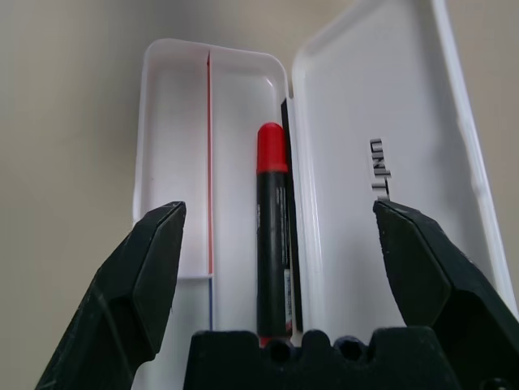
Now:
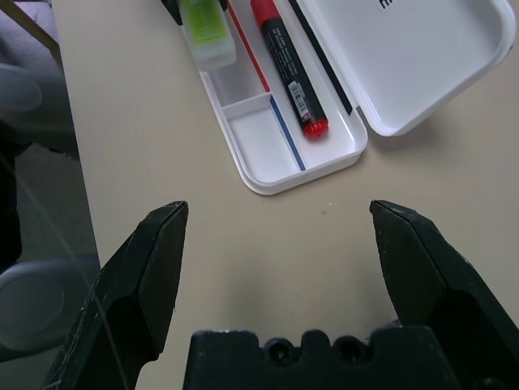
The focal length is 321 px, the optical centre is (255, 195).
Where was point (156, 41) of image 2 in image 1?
[96, 131]
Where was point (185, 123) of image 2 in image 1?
[83, 270]
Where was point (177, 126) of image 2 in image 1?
[70, 270]
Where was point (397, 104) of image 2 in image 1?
hidden
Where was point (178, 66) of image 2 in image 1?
[111, 180]
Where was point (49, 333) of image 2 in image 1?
out of view
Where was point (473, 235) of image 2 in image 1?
out of view
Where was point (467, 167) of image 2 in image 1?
out of view
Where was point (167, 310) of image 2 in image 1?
on the gripper
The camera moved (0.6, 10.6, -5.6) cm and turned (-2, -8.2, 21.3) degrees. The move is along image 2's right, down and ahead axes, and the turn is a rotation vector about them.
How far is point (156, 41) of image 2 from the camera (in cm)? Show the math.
Same point in image 1: (96, 131)
Lens distortion: small
Without the rotation = (96, 131) rotated by (2, 8.2, -21.3) degrees = (135, 174)
Shift in y = 174 - 41 = 133 px
Pixels from centre = 174 - 195 = -21 px
Depth = (focal length · move down - pixels from centre · move ahead) / shift = (321 · 10.6 - (-21) · (-5.6)) / 133 = (3402.6 - 117.6) / 133 = 3285 / 133 = 24.7 cm
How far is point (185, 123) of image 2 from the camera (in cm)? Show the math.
Same point in image 1: (83, 270)
Lens distortion: small
Without the rotation = (83, 270) rotated by (2, 8.2, -21.3) degrees = (172, 300)
Shift in y = 300 - 123 = 177 px
Pixels from centre = 300 - 195 = 105 px
Depth = (focal length · move down - pixels from centre · move ahead) / shift = (321 · 10.6 - 105 · (-5.6)) / 177 = (3402.6 - (-588)) / 177 = 3990.6 / 177 = 22.5 cm
